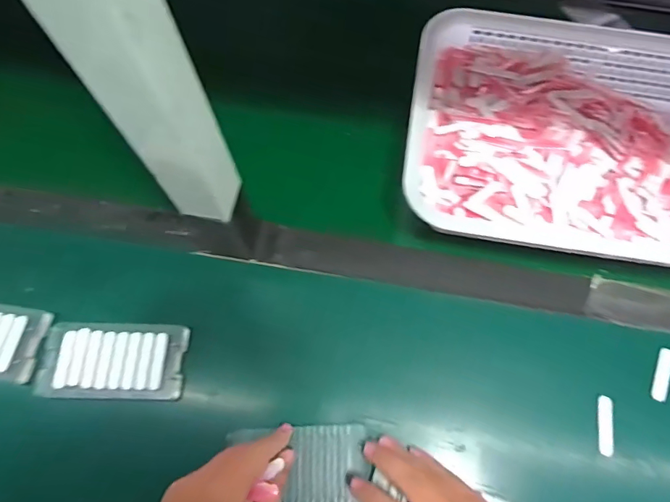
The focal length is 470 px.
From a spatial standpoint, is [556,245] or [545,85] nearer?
[556,245]

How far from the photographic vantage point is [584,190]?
1.446 feet

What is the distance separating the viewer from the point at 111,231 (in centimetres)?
50.3

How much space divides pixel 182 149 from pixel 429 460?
317mm

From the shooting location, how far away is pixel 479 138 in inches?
18.14

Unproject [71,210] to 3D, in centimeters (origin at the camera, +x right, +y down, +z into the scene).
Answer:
(-26.3, -4.0, 49.9)

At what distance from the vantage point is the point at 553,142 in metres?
0.457

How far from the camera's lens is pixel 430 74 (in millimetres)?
492

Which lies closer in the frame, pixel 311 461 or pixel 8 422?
pixel 311 461

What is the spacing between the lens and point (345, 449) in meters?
0.417

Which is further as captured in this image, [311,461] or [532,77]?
[532,77]

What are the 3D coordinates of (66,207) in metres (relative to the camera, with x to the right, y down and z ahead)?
(-0.268, -0.044, 0.500)

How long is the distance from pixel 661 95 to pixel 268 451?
1.897ft

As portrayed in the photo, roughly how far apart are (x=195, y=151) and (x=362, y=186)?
272 mm

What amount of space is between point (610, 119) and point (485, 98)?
14.7cm

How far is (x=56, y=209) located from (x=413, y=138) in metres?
0.367

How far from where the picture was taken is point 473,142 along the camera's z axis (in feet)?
1.519

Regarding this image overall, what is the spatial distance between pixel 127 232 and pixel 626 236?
50.5cm

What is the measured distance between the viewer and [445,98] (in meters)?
0.499

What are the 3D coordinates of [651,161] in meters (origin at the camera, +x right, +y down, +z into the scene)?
(0.346, -0.098, 0.488)

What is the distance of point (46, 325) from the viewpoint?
467 millimetres
